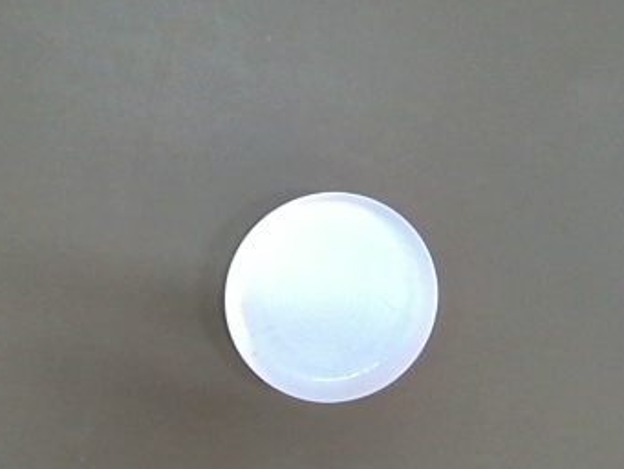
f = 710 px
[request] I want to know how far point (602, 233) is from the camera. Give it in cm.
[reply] The depth is 66.7 cm.
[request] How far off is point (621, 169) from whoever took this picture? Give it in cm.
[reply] About 66.2 cm.
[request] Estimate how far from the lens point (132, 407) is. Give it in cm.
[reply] Looks like 62.2 cm.
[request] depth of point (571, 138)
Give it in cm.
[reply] Approximately 65.2 cm.
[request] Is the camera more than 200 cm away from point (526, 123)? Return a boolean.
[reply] False
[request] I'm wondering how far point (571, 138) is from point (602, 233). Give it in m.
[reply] That's roughly 0.090 m.
